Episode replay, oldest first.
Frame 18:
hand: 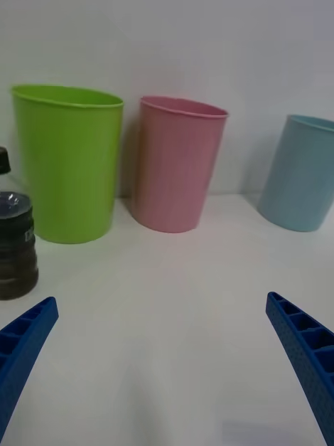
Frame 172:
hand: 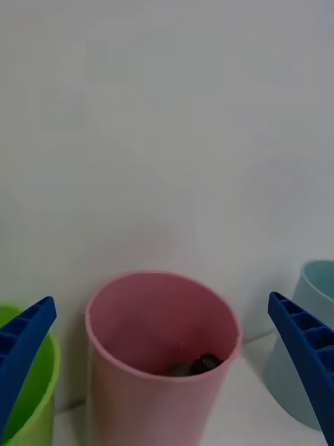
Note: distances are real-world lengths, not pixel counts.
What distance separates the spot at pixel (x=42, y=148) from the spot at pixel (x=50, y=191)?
Roughly 4.1 cm.
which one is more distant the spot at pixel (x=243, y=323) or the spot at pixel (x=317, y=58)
The spot at pixel (x=243, y=323).
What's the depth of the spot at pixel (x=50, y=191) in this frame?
Roughly 27.3 cm.
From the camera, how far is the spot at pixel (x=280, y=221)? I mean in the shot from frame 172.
Roughly 46.1 cm.
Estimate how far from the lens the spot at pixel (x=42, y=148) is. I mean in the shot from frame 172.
Roughly 25.7 cm.
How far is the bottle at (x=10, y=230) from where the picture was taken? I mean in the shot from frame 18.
Roughly 29.7 cm.
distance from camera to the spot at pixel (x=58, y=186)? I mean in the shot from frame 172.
Roughly 27.6 cm.
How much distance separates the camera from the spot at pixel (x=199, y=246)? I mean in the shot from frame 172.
Roughly 39.8 cm.
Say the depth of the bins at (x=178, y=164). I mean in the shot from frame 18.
Roughly 47.6 cm.
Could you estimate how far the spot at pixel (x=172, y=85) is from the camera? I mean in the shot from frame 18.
Roughly 54.6 cm.
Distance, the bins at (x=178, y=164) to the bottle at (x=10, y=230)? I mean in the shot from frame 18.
Roughly 28.1 cm.
